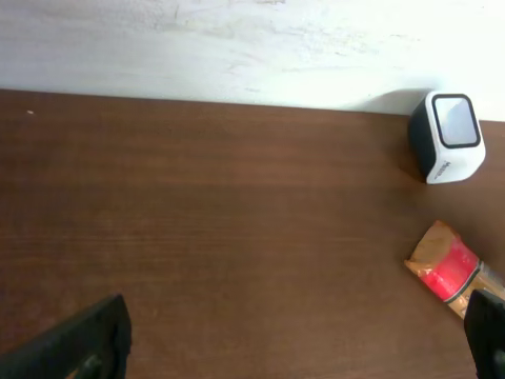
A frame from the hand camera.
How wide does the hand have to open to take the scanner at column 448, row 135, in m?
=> 0.102
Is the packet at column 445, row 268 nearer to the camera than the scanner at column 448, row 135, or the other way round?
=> packet
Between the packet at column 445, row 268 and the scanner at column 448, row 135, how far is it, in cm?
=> 19.7
